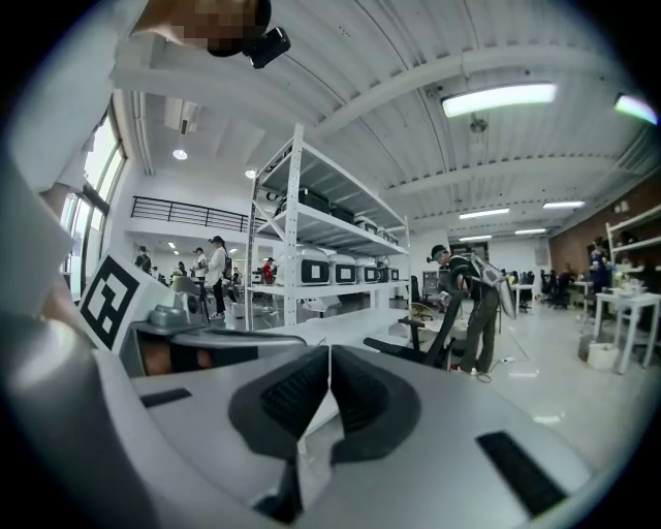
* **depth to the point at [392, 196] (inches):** 116.0
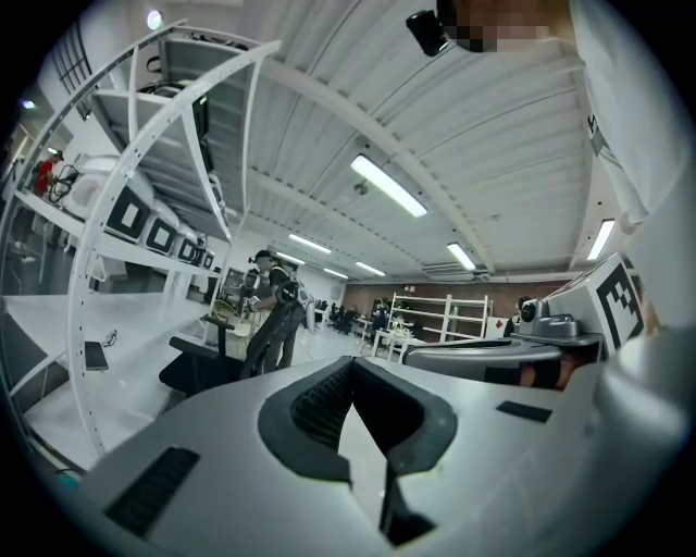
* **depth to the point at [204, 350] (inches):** 23.1
